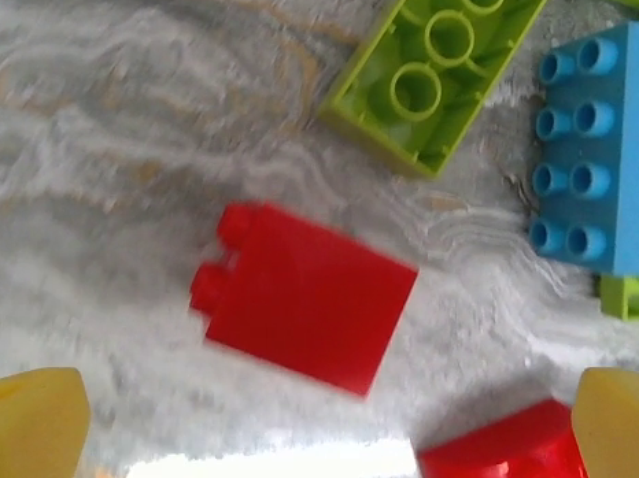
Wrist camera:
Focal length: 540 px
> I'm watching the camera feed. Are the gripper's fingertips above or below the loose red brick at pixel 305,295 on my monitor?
below
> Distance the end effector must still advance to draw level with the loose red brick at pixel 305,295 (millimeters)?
26
